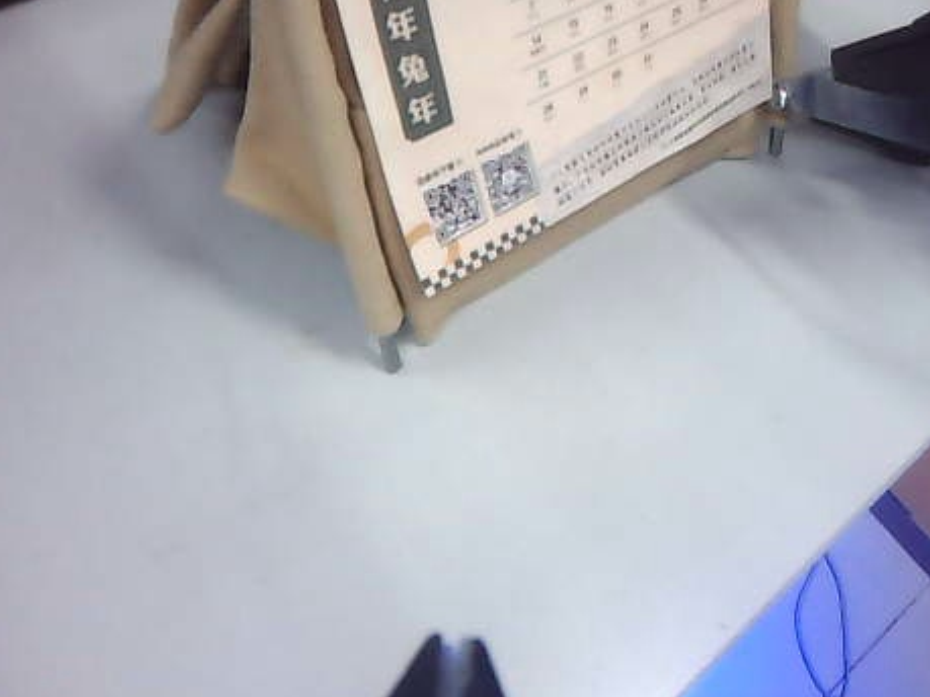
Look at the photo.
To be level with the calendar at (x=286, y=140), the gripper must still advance 0.172 m.
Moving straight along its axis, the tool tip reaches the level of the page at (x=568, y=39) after 0.211 m.
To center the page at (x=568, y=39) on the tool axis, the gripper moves 0.014 m right and 0.010 m up.
